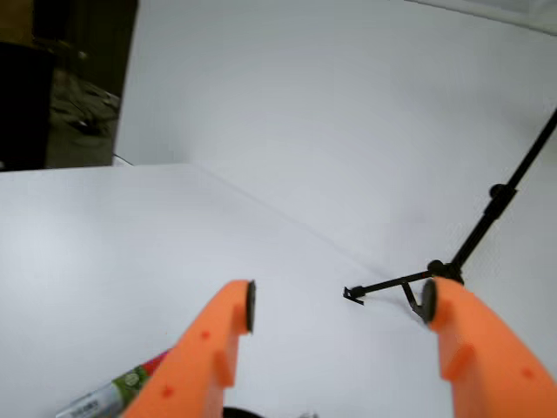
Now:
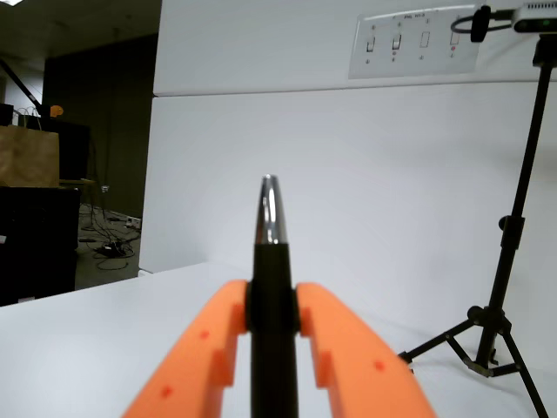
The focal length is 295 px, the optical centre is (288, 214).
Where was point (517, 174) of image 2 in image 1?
[525, 145]
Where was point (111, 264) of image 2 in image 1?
[86, 141]
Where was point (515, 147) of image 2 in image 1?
[534, 114]
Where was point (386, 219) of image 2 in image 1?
[380, 160]
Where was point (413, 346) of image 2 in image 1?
[370, 282]
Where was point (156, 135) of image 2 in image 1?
[144, 2]
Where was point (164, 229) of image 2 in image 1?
[145, 118]
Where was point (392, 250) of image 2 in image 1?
[376, 192]
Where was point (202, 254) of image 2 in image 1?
[182, 153]
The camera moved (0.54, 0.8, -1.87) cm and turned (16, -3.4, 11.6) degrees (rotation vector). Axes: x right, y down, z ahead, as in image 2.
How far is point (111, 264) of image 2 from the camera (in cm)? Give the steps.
Match in image 1: (86, 141)
Lens distortion: small
Corrected for the turn = (86, 141) rotated by (-16, 3.4, -11.6) degrees = (111, 264)
Parallax in x = 111 − 111 = 0 px, too small to triangulate
Depth ≈ 269.4 cm
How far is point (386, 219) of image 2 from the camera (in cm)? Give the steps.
Match in image 1: (380, 160)
Lens distortion: small
Corrected for the turn = (380, 160) rotated by (-16, 3.4, -11.6) degrees = (393, 223)
Parallax in x = 393 − 386 = 7 px, too small to triangulate
Depth ≈ 53.2 cm
